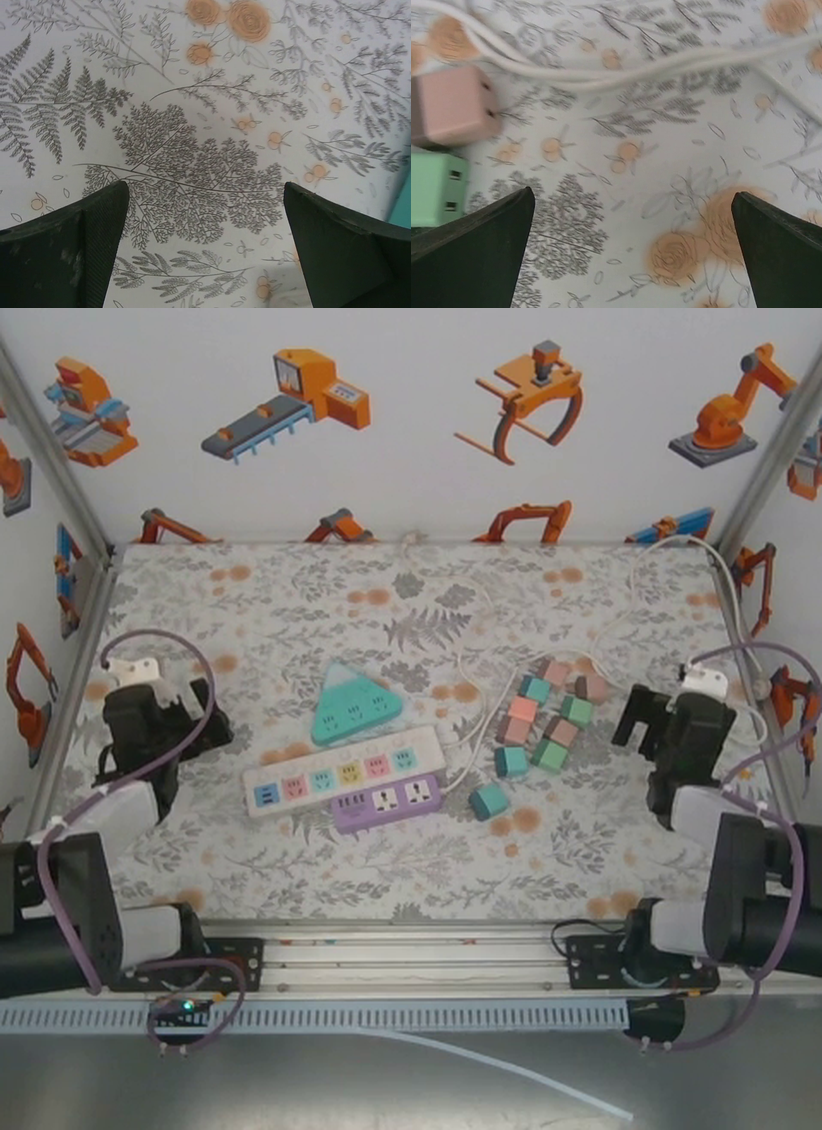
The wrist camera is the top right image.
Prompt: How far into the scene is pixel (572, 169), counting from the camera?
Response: Estimated at 195 mm.

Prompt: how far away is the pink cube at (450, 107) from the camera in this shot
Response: 181 mm or so.

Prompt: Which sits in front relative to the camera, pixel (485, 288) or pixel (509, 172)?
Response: Pretty sure it's pixel (485, 288).

